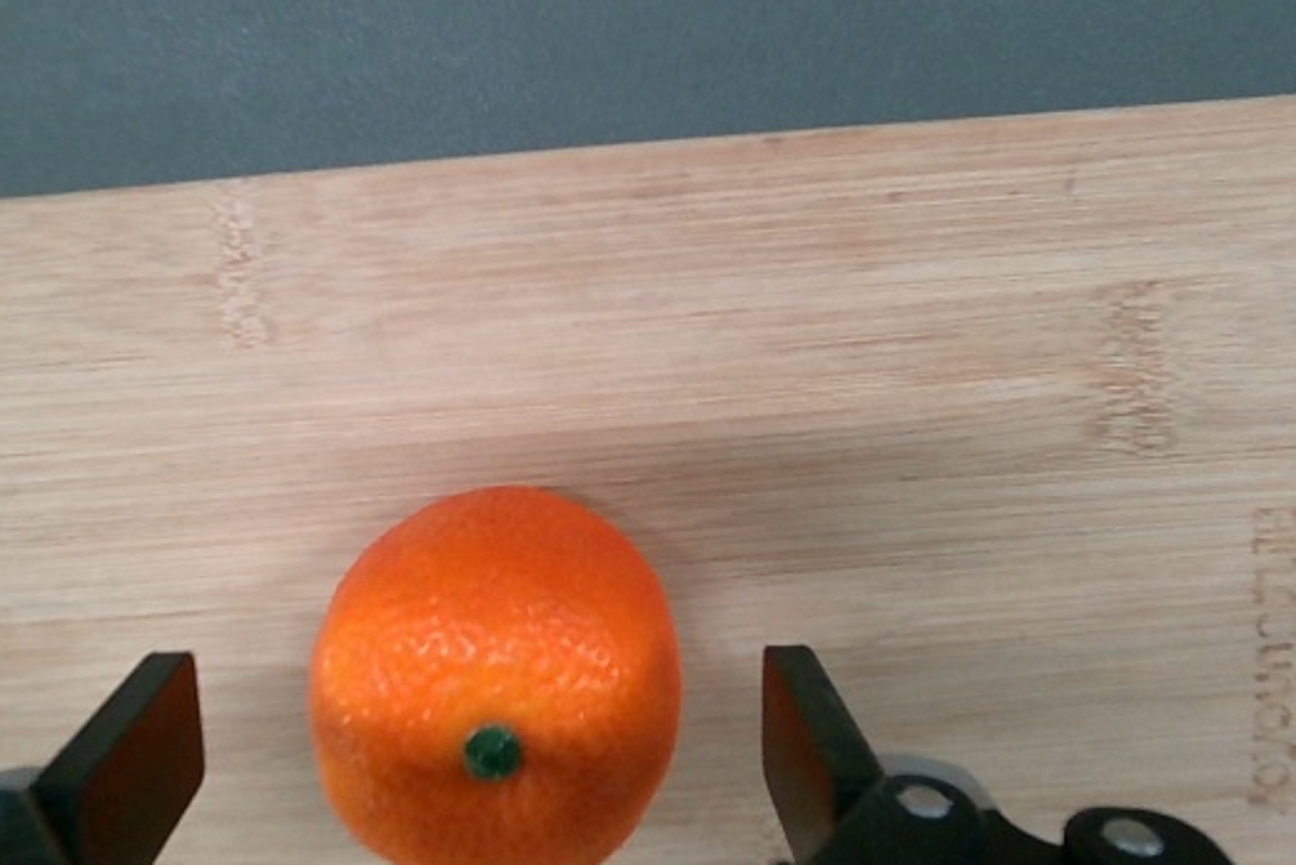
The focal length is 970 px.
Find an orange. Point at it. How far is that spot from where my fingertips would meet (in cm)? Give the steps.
Where the fingertips would meet: at (485, 712), depth: about 16.4 cm
Orange: at (497, 674), depth: about 15.4 cm
Forward = object depth - fingertip depth = 15.4 - 16.4 = -1.0 cm
Right of the fingertips: about 0.3 cm
Down from the fingertips: about -1.0 cm
Distance = sqrt(forward^2 + right^2 + down^2) = sqrt((-1.0)^2 + 0.3^2 + (-1.0)^2) = 1.4 cm
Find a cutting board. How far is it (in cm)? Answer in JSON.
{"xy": [955, 405], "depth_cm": 19.9}
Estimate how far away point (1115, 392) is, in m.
0.198
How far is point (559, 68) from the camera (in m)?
0.206
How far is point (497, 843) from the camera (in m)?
0.155
